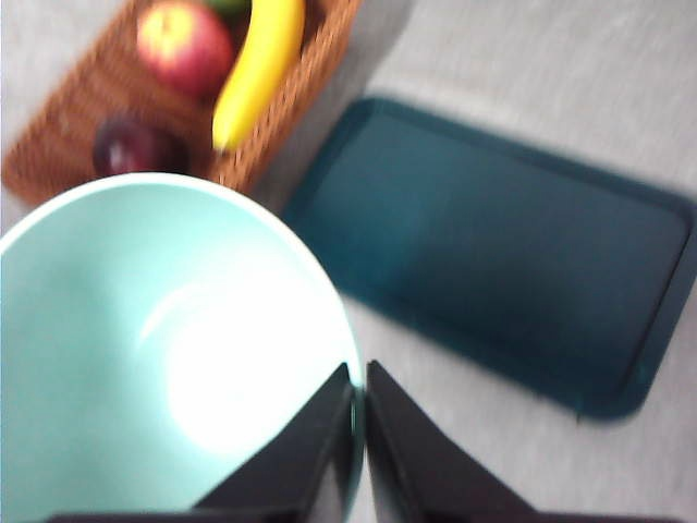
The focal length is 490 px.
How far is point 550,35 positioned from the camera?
1.241 ft

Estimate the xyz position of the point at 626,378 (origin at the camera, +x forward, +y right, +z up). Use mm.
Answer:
(287, 157, -69)

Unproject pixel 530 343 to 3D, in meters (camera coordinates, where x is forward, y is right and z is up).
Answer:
(0.304, 0.107, -0.052)

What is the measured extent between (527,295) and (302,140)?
0.21 metres

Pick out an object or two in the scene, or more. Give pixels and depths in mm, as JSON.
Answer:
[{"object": "dark plum", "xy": [134, 145], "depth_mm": 345}]

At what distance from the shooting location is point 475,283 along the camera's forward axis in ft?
1.06

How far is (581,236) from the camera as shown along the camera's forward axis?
0.32 m

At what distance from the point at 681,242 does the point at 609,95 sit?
118 mm

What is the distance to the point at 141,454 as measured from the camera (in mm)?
164

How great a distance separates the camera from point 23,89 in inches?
18.96

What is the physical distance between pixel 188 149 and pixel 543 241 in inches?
11.09

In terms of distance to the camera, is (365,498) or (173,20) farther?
(173,20)

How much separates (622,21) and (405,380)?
1.023 ft

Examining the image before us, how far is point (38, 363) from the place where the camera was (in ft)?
0.50

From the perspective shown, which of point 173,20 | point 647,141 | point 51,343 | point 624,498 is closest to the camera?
point 51,343

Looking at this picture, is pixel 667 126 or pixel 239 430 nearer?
pixel 239 430

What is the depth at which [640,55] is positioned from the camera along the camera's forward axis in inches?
14.06

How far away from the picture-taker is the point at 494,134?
35.6 cm
